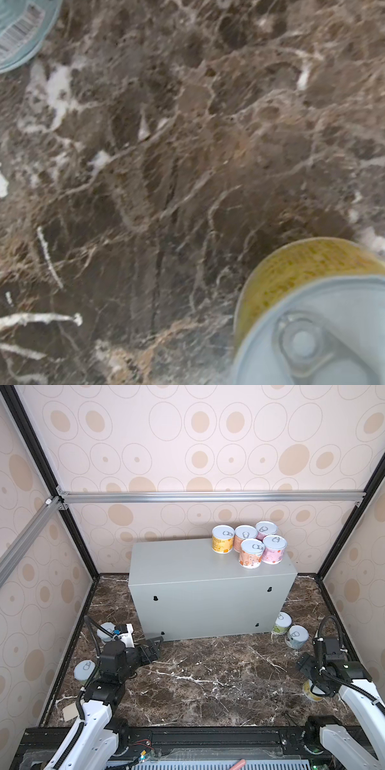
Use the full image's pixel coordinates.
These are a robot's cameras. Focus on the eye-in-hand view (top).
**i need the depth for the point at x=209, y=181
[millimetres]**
168 millimetres.

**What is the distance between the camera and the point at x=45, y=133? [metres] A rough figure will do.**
0.18 metres.

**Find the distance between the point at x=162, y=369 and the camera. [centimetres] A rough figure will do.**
17 centimetres.

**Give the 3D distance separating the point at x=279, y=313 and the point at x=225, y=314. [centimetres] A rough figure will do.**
7 centimetres.

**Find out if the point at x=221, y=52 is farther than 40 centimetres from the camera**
No.

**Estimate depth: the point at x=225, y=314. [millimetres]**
169 millimetres.

